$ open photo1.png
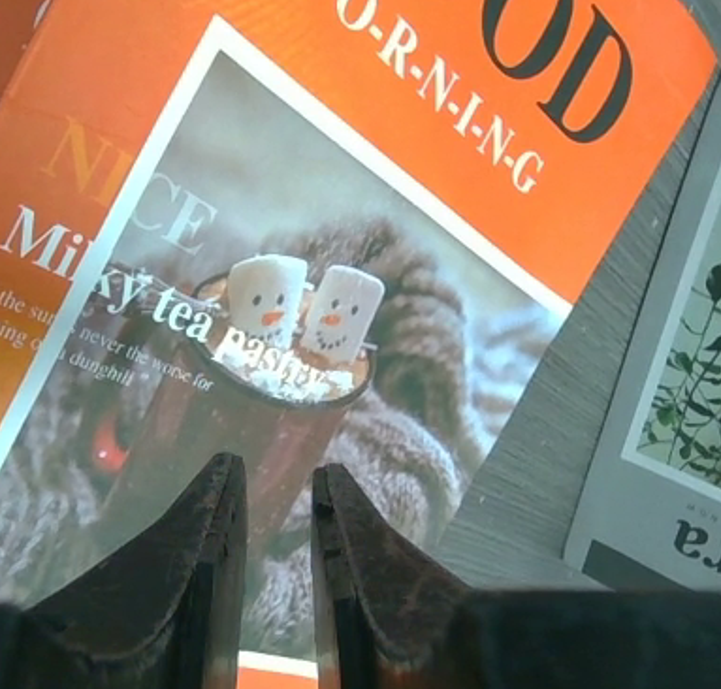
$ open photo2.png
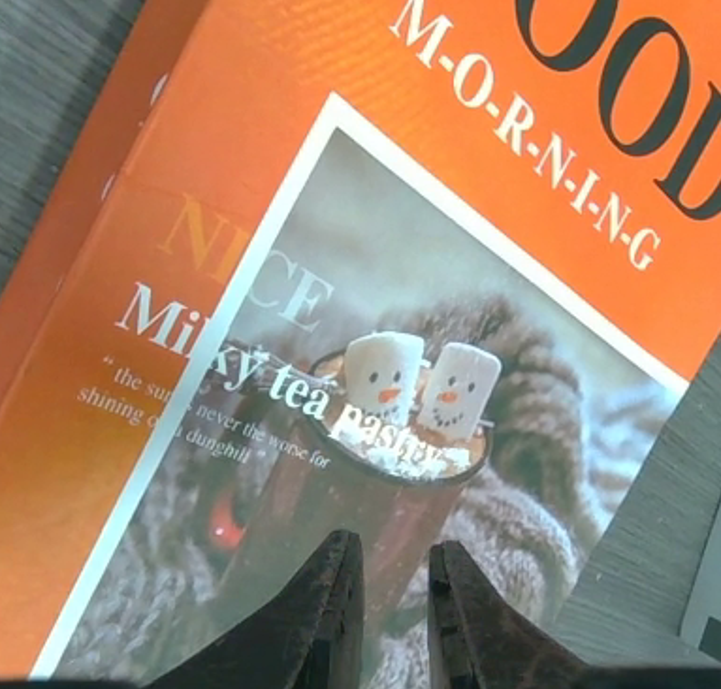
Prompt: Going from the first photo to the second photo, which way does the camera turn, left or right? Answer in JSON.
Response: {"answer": "left"}

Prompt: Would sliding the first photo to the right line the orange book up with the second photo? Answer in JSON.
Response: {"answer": "yes"}

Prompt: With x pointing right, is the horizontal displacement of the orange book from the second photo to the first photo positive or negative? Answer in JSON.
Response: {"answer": "negative"}

